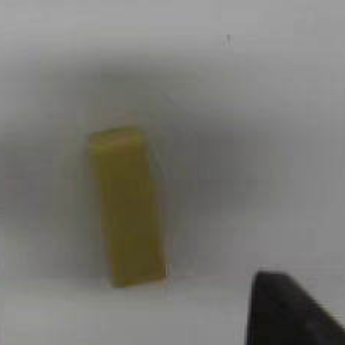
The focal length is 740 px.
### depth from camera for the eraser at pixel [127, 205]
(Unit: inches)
Approx. 6.4 inches.

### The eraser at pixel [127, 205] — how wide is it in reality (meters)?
Approx. 0.014 meters.

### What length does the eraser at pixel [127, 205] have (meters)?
Approx. 0.035 meters.

